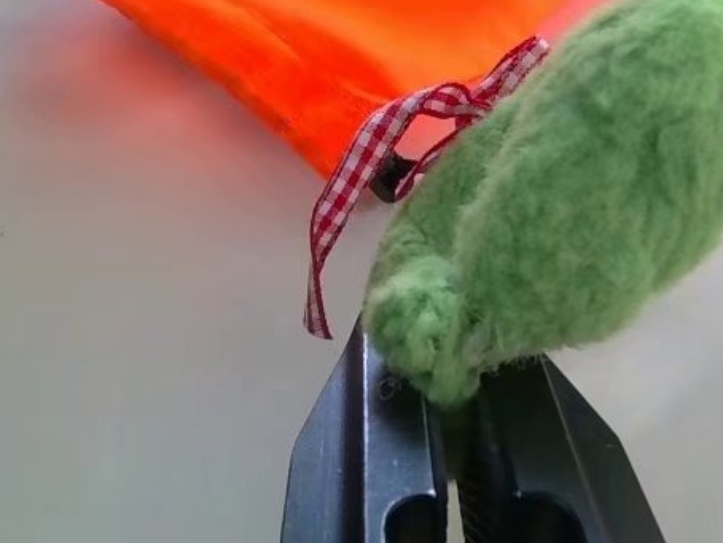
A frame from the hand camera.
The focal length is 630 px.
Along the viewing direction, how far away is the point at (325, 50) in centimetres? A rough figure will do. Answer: 15
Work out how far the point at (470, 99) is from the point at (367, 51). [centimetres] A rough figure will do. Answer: 6
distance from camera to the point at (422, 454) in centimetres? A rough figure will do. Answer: 6
